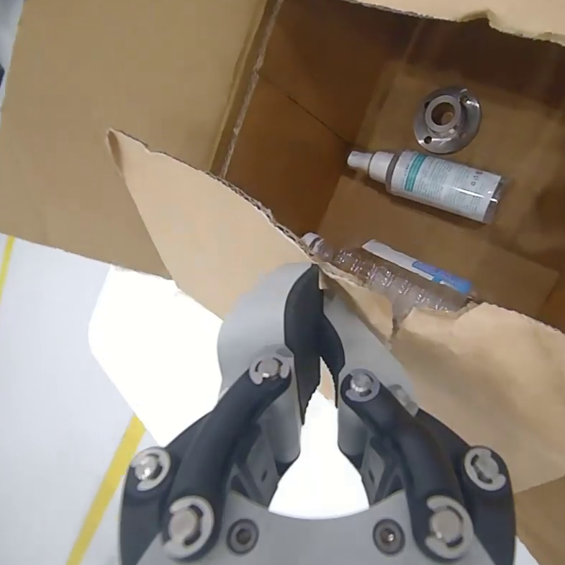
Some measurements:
A grasp on the metal flange at pixel column 447, row 118 requires a jaw opening of about 2 inches.
The distance separating the metal flange at pixel column 447, row 118 and the white-and-blue tube at pixel column 422, row 266 is roughly 5 inches.
